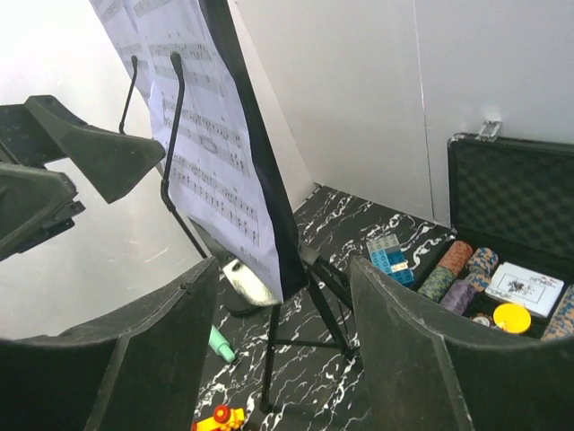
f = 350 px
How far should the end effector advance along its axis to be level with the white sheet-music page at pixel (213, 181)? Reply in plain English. The remaining forward travel before the fingers are even with the white sheet-music page at pixel (213, 181) is 0.090 m.
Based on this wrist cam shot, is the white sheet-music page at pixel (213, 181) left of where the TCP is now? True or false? true
